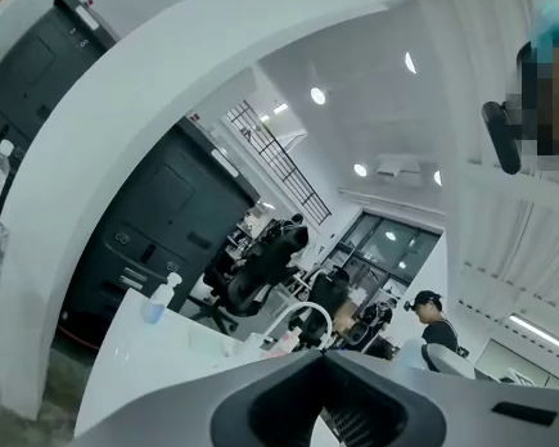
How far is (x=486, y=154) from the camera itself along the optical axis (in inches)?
40.16

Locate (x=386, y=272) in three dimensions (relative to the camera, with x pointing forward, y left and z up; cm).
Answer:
(485.9, -303.3, -138.6)

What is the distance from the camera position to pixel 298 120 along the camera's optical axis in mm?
6109

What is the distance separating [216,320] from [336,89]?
5.521 metres

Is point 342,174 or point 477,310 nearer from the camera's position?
point 477,310

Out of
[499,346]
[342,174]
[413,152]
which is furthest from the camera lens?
[342,174]

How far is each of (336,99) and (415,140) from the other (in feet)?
7.691

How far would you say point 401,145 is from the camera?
4297mm

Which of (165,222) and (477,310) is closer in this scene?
(165,222)

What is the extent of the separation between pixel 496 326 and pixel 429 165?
4.198 m

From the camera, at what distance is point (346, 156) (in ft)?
20.401

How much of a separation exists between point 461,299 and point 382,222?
3.703 meters

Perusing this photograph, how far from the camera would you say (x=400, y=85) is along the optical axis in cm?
316.9

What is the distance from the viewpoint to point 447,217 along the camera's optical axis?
1.623m

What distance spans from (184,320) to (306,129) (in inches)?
268.64

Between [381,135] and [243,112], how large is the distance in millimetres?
3817

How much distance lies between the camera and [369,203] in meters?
6.417

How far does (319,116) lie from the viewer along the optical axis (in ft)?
18.206

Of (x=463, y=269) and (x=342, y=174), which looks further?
(x=342, y=174)

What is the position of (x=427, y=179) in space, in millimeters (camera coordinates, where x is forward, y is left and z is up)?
(4288, -3888, 1362)

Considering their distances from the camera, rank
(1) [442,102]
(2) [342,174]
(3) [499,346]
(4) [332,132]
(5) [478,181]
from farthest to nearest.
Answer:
(2) [342,174] → (4) [332,132] → (3) [499,346] → (5) [478,181] → (1) [442,102]

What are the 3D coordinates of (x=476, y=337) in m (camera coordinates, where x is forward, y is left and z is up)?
(2.240, -3.963, -2.271)

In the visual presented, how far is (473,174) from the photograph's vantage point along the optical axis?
3.871 ft
